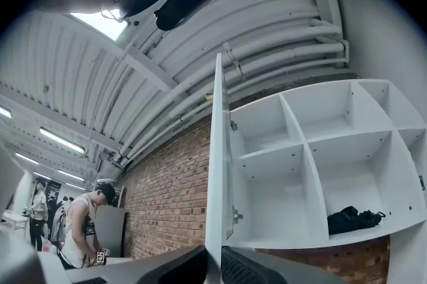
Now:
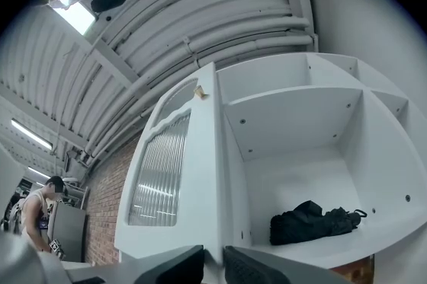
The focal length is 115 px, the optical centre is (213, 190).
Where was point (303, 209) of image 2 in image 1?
[347, 211]
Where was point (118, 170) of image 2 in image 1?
[162, 172]
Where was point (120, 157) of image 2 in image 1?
[160, 159]
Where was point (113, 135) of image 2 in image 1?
[151, 137]
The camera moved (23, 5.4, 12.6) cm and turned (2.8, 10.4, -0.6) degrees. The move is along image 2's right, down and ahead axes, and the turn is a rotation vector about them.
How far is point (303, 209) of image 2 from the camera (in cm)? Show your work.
Same point in image 1: (347, 211)
Lens distortion: too large to triangulate
Depth: about 23.9 cm
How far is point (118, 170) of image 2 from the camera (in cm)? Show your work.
Same point in image 1: (162, 172)
Lens distortion: too large to triangulate
Depth: about 112.3 cm
